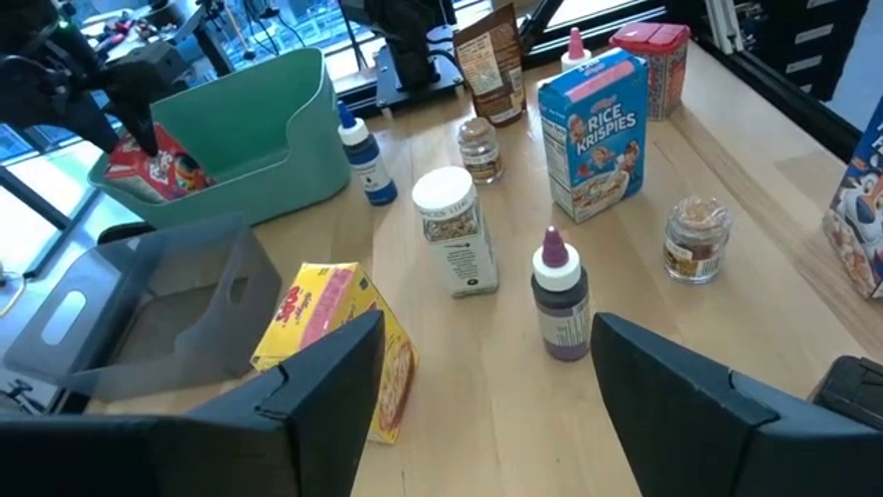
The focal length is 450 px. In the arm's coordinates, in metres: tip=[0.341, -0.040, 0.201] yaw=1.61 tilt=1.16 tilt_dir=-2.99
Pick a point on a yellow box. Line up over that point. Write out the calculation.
Yellow box: pixel (318, 304)
Where the gripper would land: below the image
Error right in the image ≈ -0.107 m
Error up in the image ≈ 0.097 m
Image right, in the arm's axes = (cos(yaw), sin(yaw)) = (cos(1.61), sin(1.61)) = (-0.039, 0.999)
Image up, in the arm's axes = (-sin(yaw), cos(yaw)) = (-0.999, -0.039)
Move = error right × image right + error up × image up = -0.107 × (-0.039, 0.999) + 0.097 × (-0.999, -0.039) = (-0.093, -0.111) m
Goal = tip + move = (0.341, -0.040) + (-0.093, -0.111) = (0.248, -0.151) m
Length of the move = √((-0.093)² + (-0.111)²) = 0.145 m
Lined up to begin with (within 0.02 m)? 0.145 ≥ 0.02, so no
